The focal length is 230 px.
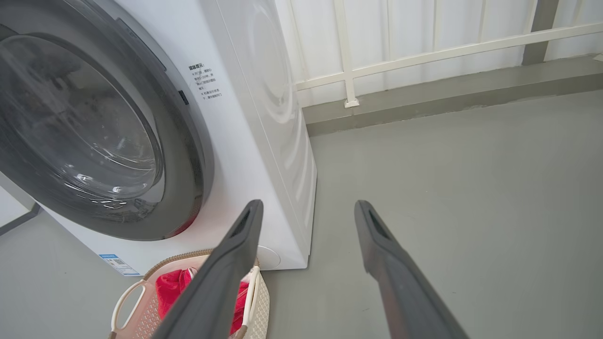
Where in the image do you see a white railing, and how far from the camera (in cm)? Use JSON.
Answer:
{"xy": [425, 57], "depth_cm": 106.5}

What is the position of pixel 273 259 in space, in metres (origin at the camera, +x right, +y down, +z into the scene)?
(-0.065, 0.217, 0.556)

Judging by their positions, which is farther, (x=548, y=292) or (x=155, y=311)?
(x=155, y=311)

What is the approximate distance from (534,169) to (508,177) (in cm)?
8.5

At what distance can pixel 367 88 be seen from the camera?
1276 millimetres

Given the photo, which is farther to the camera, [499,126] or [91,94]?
[499,126]

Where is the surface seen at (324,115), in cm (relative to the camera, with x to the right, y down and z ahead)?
(12.3, -28.0, 119.2)

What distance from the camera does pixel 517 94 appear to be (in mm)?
990

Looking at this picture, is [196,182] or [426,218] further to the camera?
[426,218]

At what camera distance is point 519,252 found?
494 mm

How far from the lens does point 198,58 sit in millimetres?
308

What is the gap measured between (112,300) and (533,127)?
5.081 feet

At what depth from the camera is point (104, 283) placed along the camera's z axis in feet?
2.452

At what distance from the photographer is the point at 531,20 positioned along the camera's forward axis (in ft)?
3.116

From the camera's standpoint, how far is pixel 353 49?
43.95 inches

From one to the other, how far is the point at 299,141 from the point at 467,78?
1040 mm

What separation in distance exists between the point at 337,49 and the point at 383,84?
33.4 centimetres

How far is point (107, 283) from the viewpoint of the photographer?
0.739 metres
